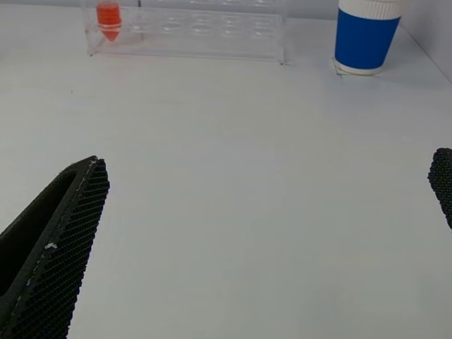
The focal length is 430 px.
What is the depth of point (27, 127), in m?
0.386
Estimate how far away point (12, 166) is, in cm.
34.1
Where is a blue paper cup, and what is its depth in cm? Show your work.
Pixel: (369, 15)
Endpoints: (337, 24), (396, 29)
Size in pixels = √((396 - 337)² + (29 - 24)²) = 59 px
Physical size ≈ 6.3 cm
Depth = focal length · physical size / size in pixels = 430 · 6.3 / 59 = 45.9 cm
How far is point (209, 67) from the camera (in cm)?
50.0
